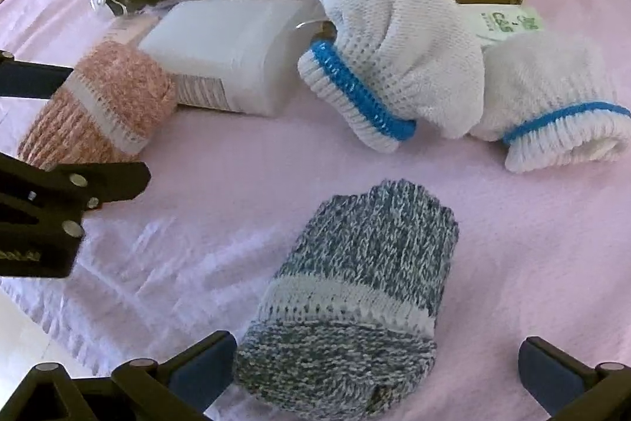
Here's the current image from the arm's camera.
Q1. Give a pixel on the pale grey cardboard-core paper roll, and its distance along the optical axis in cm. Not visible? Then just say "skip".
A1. skip

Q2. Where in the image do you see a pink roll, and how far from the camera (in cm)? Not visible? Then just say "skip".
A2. (101, 104), 16.4 cm

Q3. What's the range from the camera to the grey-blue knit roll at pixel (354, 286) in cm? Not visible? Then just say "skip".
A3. 11.8

